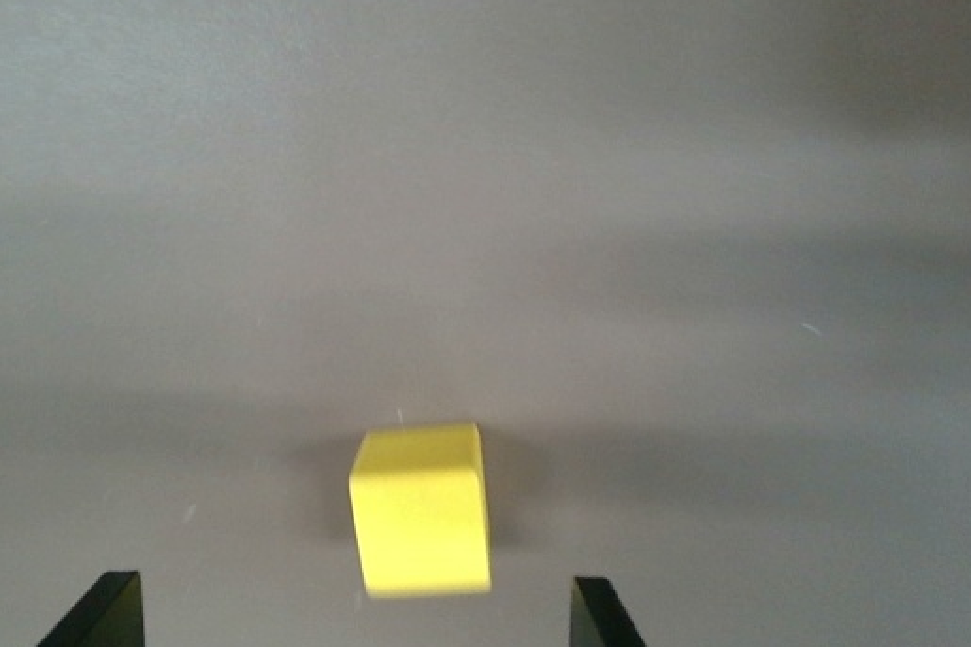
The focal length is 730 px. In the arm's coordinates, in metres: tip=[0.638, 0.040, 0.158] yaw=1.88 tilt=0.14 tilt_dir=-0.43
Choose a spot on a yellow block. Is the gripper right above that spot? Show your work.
Yellow block: pixel (417, 495)
Where the gripper would land: (418, 386)
Error right in the image ≈ 0.004 m
Error up in the image ≈ -0.028 m
Image right, in the arm's axes = (cos(yaw), sin(yaw)) = (cos(1.88), sin(1.88)) = (-0.304, 0.953)
Image up, in the arm's axes = (-sin(yaw), cos(yaw)) = (-0.953, -0.304)
Move = error right × image right + error up × image up = 0.004 × (-0.304, 0.953) + (-0.028) × (-0.953, -0.304) = (0.025, 0.012) m
Target = tip + move = (0.638, 0.040) + (0.025, 0.012) = (0.663, 0.052) m
Length of the move = √(0.025² + 0.012²) = 0.028 m
Lined up (within 0.02 m)? 0.028 ≥ 0.02, so no
